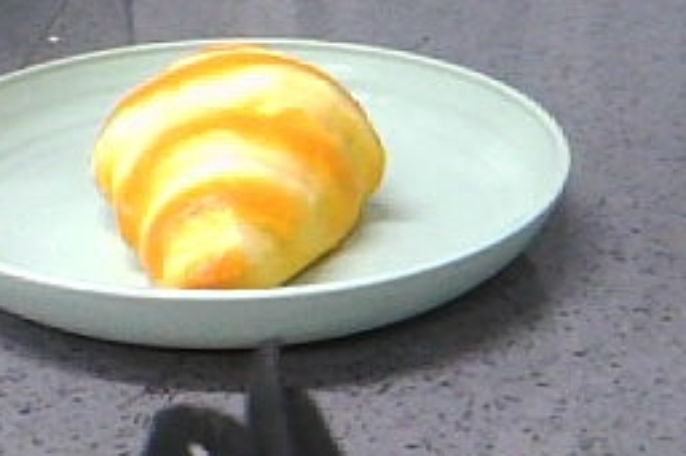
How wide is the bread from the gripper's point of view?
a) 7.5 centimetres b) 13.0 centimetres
a)

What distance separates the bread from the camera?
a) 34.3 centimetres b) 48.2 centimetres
a)

